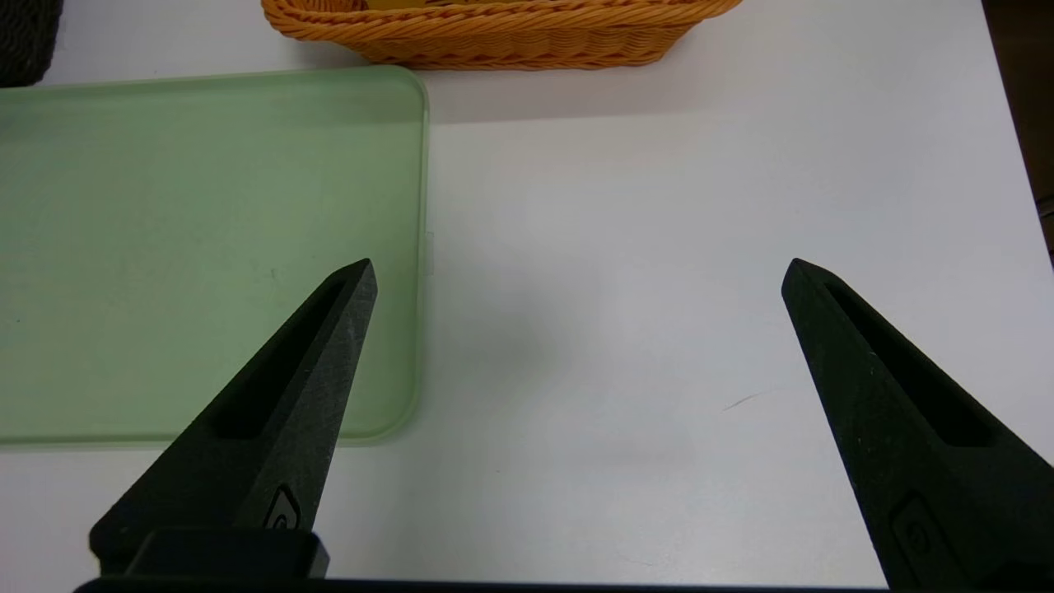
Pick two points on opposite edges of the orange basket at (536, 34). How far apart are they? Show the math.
Actual size ≈ 24.8 cm
Opposite edges: (285, 35), (682, 35)
Apparent size = 682 - 285 = 397 px
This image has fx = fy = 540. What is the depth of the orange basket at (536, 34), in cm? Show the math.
Distance from the camera = focal length · actual size / apparent size = 540 · 24.8 / 397 = 33.7 cm
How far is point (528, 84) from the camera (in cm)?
39.7
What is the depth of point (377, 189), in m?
0.38
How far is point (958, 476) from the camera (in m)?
0.07
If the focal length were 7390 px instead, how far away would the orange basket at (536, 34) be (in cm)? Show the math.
Distance from the camera = focal length · actual size / apparent size = 7390 · 24.8 / 397 = 461.6 cm
